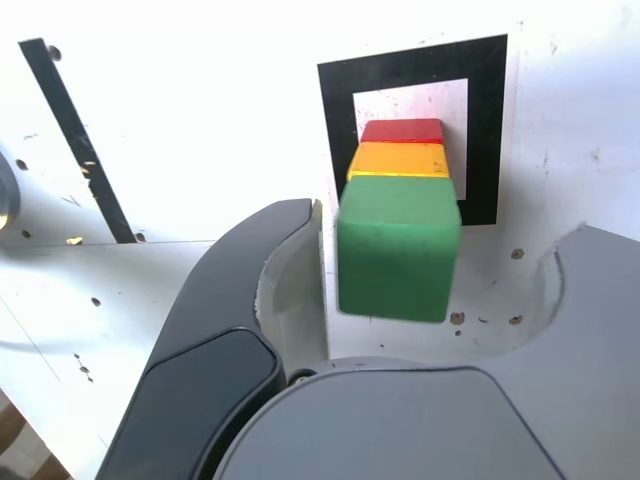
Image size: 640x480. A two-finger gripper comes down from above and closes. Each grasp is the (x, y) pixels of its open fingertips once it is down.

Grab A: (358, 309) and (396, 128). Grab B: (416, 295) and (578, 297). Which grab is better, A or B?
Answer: A

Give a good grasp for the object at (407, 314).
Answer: [[317, 229], [477, 233]]

